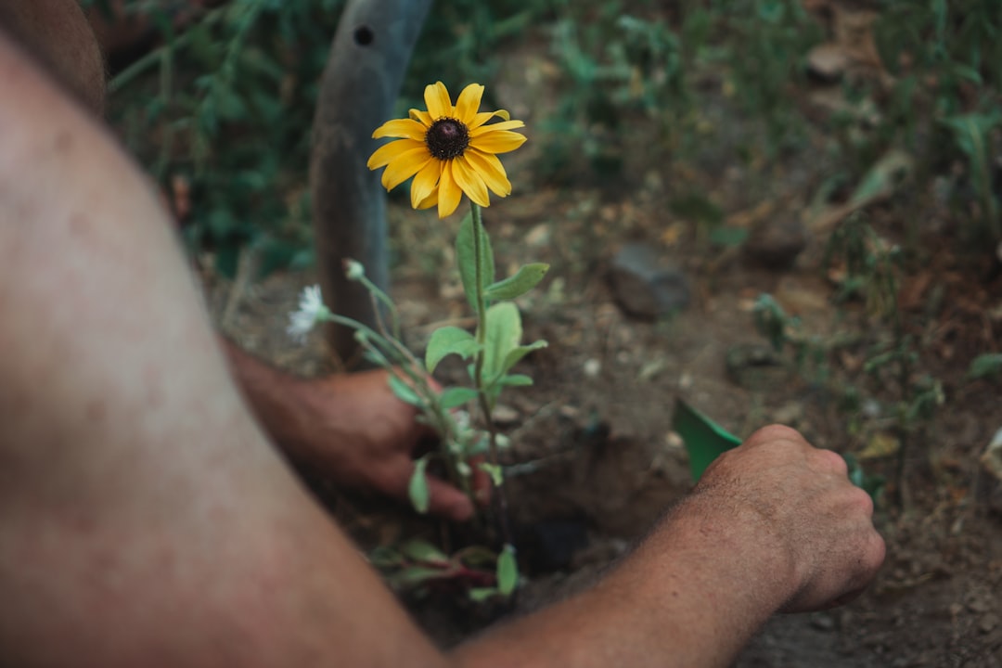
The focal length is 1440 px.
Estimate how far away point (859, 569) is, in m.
0.716
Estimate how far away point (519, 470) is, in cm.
92.6
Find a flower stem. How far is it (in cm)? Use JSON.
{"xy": [479, 373], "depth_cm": 78.0}
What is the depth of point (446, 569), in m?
0.884
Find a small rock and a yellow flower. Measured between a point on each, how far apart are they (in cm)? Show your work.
Small rock: pixel (647, 282), depth ≈ 102.2 cm
Yellow flower: pixel (448, 149), depth ≈ 70.4 cm
Gap in the image plane ≈ 14.0 cm
Depth gap = 102.2 - 70.4 = 31.8 cm
Distance = √(gap in the image plane² + depth gap²) = √(14.0² + 31.8²) = 34.7 cm
